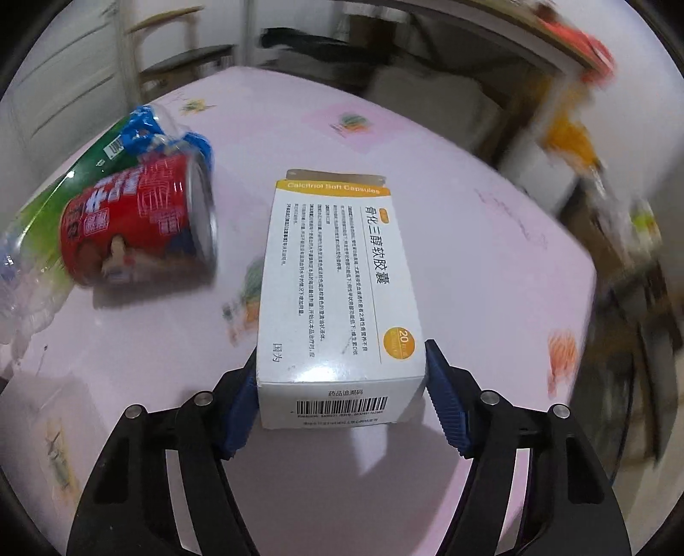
[request] Give me the range from the camera to the spot at pixel x=457, y=266. (in cm) Use a full sentence.
[reply] The spot at pixel x=457, y=266 is at a depth of 13.4 centimeters.
[request] What's the distance between the spot at pixel x=436, y=428 and the spot at pixel x=414, y=445? (in cm) Use a full sentence.
[reply] distance from the spot at pixel x=436, y=428 to the spot at pixel x=414, y=445 is roughly 1.1 centimeters
[request] Okay, the spot at pixel x=367, y=489 versus the spot at pixel x=477, y=203: which one's closer to the camera? Use a full sentence.
[reply] In the comparison between the spot at pixel x=367, y=489 and the spot at pixel x=477, y=203, the closer to the camera is the spot at pixel x=367, y=489.
[request] Can you tell how far the spot at pixel x=414, y=445 is from the camera? (in cm) Use a full sentence.
[reply] From the viewpoint of this photo, the spot at pixel x=414, y=445 is 8.7 centimeters away.
